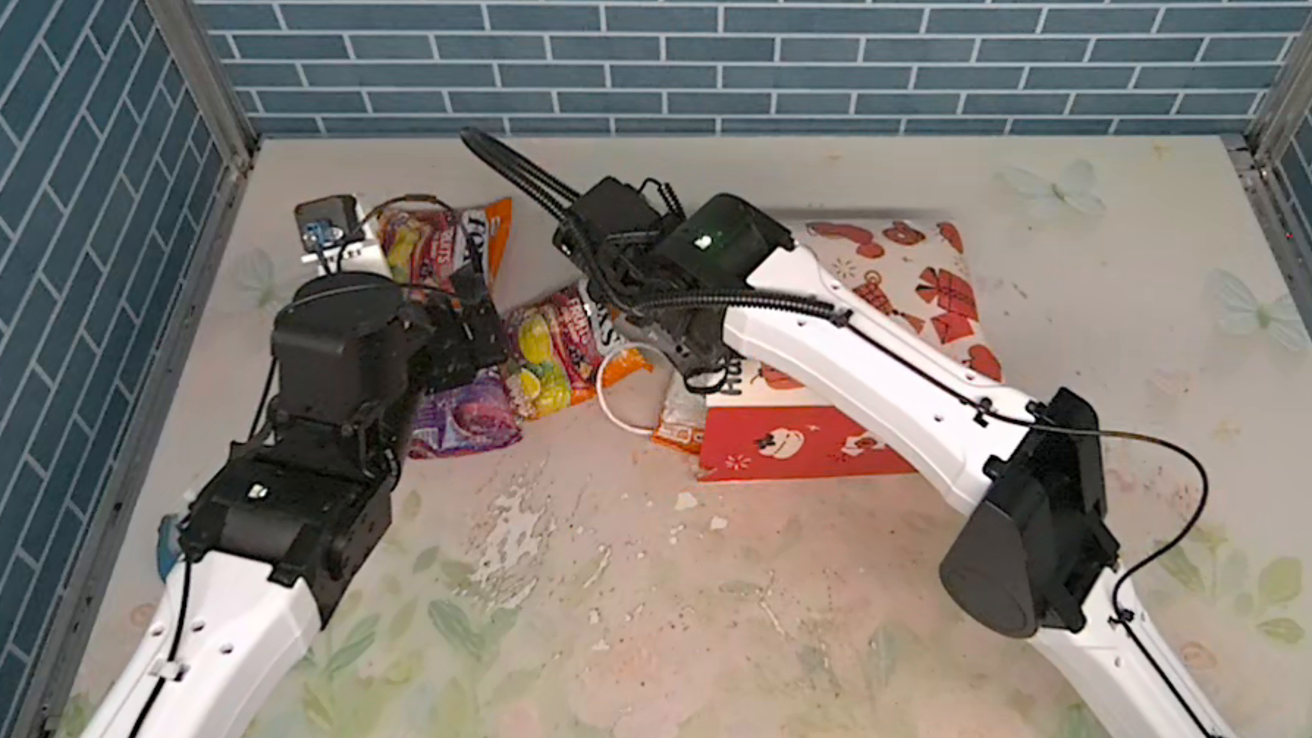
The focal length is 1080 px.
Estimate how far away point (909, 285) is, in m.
0.94
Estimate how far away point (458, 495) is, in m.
0.97
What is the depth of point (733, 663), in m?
0.87
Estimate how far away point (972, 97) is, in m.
1.25
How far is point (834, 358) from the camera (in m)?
0.61
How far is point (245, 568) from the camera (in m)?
0.52
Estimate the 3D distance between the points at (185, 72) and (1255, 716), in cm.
119.5
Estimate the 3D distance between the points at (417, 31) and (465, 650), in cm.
64.6
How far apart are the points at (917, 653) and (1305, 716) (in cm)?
30.1
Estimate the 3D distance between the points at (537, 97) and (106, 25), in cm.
43.8
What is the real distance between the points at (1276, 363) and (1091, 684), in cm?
56.5
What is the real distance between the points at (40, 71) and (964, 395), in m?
0.82
